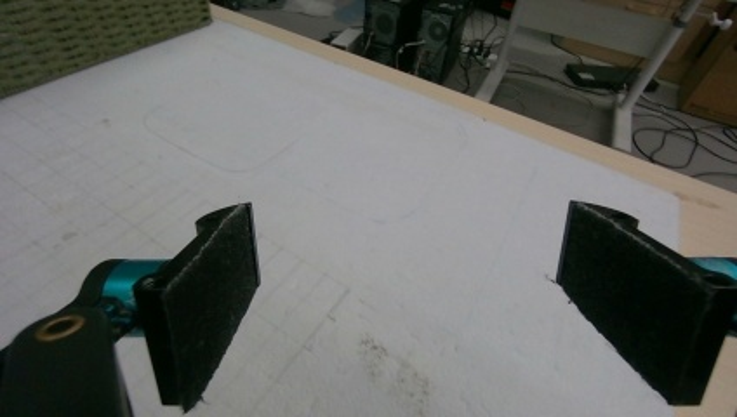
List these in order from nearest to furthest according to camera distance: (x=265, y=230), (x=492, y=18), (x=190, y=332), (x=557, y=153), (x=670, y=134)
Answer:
(x=190, y=332) → (x=265, y=230) → (x=557, y=153) → (x=670, y=134) → (x=492, y=18)

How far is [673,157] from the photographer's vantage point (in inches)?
61.17

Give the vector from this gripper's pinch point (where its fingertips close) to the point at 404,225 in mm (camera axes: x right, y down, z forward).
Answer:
(19, 7, 184)

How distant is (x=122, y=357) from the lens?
0.686 feet

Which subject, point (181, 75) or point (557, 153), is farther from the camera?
point (181, 75)

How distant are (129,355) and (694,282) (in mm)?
249

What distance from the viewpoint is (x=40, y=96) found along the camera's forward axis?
0.377m

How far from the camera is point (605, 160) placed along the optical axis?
40.1 cm

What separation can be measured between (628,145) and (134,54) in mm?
1642

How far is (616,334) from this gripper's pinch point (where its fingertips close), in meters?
0.058

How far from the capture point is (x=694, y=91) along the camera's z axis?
1780mm

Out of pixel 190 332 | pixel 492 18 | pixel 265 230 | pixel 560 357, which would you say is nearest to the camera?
pixel 190 332

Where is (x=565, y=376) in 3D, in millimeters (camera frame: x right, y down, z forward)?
(117, 100, 223)

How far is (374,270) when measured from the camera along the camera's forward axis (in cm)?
26.5

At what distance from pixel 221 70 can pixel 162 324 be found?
1.454ft

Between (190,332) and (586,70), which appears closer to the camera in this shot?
(190,332)

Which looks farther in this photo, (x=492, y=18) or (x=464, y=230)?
(x=492, y=18)

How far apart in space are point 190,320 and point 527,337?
22.4 cm

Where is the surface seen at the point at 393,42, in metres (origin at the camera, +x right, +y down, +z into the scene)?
(0.111, -0.718, 1.635)

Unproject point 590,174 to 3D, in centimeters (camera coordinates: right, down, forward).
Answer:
(21.3, -3.2, 36.1)

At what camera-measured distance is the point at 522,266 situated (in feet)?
0.910

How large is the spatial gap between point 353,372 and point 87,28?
453mm

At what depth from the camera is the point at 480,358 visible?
0.226 metres

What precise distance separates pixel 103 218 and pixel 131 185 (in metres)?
0.037

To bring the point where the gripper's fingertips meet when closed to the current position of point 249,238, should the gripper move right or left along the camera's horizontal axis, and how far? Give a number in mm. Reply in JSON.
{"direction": "left", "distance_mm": 40}

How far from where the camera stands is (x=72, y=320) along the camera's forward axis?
5.9 centimetres

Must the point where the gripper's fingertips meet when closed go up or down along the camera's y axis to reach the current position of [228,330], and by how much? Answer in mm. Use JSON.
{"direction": "down", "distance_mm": 21}
